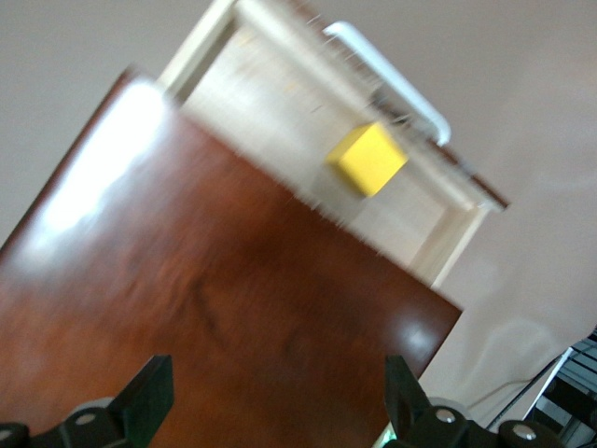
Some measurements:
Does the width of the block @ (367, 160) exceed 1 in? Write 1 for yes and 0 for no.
1
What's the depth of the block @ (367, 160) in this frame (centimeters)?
36.0 cm
